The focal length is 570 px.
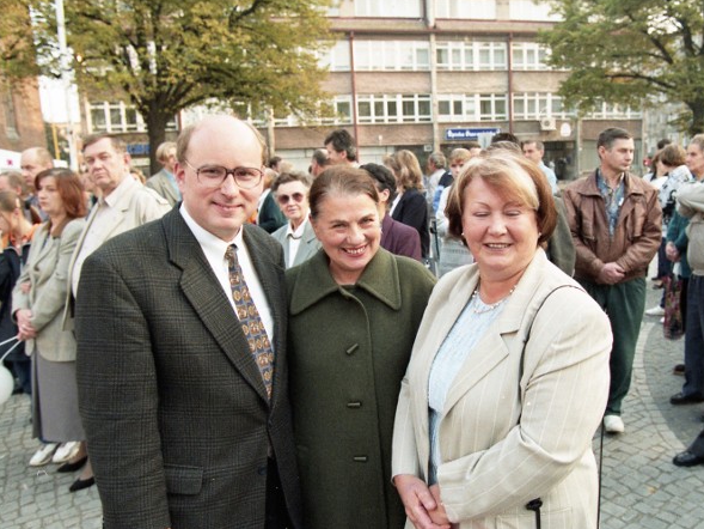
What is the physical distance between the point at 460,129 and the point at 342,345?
1481 inches

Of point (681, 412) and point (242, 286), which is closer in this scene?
point (242, 286)

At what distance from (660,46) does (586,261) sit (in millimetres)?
27884

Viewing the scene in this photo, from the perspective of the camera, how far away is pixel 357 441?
2.08 m

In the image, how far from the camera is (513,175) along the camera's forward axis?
1.78 meters

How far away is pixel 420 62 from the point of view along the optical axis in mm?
38084

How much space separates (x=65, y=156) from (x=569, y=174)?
46104 mm

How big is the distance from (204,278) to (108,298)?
0.29 m

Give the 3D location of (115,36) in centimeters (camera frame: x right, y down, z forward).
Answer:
(-714, -694, 1825)

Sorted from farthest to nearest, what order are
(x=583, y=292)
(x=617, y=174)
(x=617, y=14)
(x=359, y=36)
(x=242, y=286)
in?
(x=359, y=36)
(x=617, y=14)
(x=617, y=174)
(x=242, y=286)
(x=583, y=292)

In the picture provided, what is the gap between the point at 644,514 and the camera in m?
3.30

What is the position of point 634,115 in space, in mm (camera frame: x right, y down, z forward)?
(21149, -11165, 41113)

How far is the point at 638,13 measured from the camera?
2580 centimetres

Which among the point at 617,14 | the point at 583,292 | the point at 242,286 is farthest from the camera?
the point at 617,14

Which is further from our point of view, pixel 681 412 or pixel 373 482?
pixel 681 412

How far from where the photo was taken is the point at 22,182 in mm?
7386

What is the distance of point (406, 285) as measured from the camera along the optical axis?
2270mm

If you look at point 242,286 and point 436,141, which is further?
point 436,141

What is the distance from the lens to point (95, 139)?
168 inches

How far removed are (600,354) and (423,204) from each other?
4327mm

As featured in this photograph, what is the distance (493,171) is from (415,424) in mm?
884

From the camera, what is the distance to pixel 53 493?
431 centimetres

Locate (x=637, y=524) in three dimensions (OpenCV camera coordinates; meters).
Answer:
(1.68, 1.53, 3.20)
